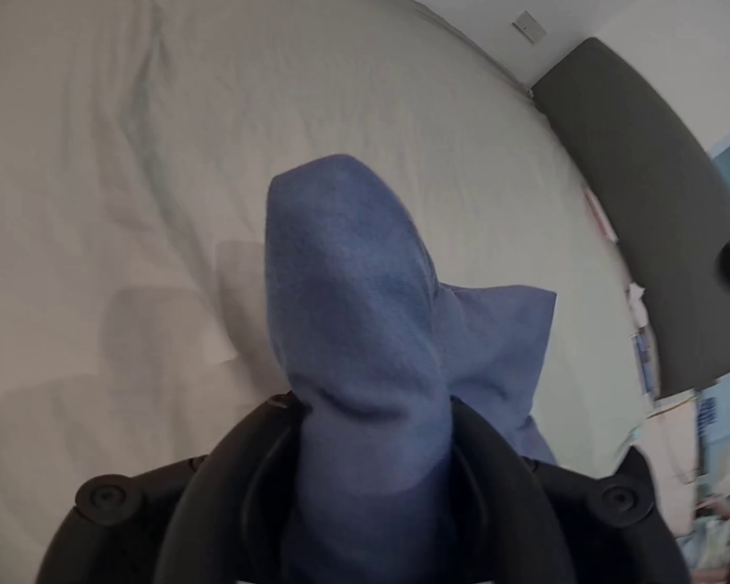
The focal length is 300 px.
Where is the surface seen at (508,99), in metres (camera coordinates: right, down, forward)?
(0.428, -0.556, 0.680)

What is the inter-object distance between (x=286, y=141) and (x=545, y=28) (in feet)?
4.97

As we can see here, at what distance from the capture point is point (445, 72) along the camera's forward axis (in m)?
0.45

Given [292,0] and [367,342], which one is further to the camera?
[292,0]

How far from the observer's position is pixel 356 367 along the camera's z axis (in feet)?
0.26

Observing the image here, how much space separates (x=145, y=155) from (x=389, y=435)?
0.18 m

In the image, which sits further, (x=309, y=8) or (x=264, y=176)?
(x=309, y=8)

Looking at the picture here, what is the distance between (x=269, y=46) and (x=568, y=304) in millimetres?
463

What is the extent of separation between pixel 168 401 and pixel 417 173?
0.813 ft

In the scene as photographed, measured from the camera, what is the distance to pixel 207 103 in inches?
6.09

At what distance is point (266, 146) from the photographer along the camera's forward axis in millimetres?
170

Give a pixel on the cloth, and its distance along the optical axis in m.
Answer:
(353, 288), 0.081 m

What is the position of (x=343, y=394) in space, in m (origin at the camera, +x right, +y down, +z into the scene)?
(-0.006, 0.029, 0.080)

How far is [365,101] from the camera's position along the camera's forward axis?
0.25 meters

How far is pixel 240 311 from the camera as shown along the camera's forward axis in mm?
132

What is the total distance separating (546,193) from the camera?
0.46 metres

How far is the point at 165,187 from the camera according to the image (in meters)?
0.13

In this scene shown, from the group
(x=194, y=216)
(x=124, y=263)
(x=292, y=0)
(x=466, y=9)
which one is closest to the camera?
(x=124, y=263)
